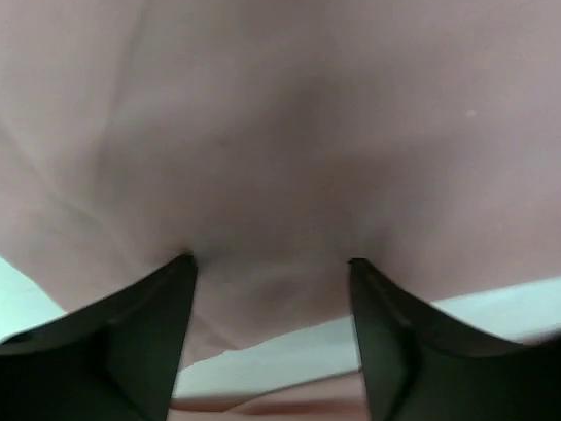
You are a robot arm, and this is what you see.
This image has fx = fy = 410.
1. Work out how far pixel (243, 182) is from the camera's viewpoint.
Its depth is about 0.136 metres.
2. Do you think pixel (126, 300) or pixel (267, 413) is closer to the camera?
Looks like pixel (126, 300).
3. What's the camera depth reading for pixel (444, 112)?
0.116 metres or so.
4. the depth at pixel (47, 371)?
The camera is 0.061 metres from pixel (47, 371).
5. Does the camera see pixel (161, 244) at a greater distance than pixel (162, 302)?
Yes
